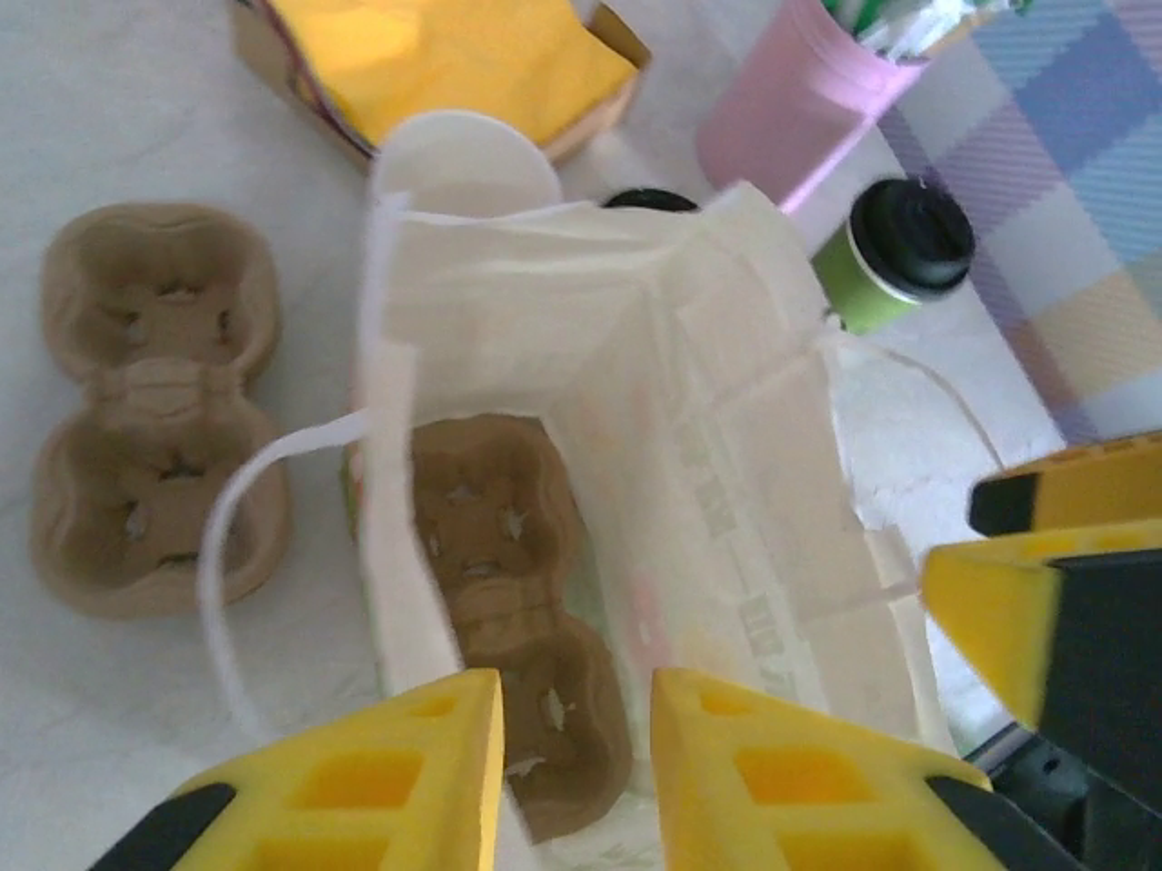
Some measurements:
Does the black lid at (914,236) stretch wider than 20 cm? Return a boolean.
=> False
